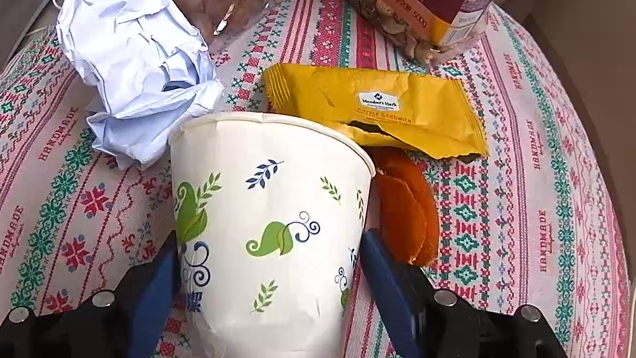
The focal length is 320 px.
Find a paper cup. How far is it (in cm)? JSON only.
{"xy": [271, 194], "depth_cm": 9.5}
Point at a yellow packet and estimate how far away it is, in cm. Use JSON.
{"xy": [379, 108], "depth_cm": 16.3}
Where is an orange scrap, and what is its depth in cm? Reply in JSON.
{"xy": [410, 230], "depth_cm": 12.8}
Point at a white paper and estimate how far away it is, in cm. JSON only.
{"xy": [123, 32], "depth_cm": 11.2}
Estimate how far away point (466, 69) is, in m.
0.203
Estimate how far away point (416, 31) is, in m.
0.181
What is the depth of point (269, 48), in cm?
18.7
